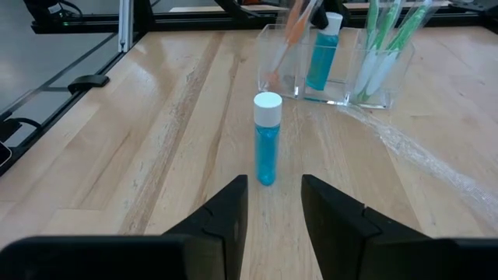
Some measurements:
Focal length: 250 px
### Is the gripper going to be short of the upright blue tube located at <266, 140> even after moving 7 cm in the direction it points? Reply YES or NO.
YES

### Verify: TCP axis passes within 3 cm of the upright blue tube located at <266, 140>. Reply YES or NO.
YES

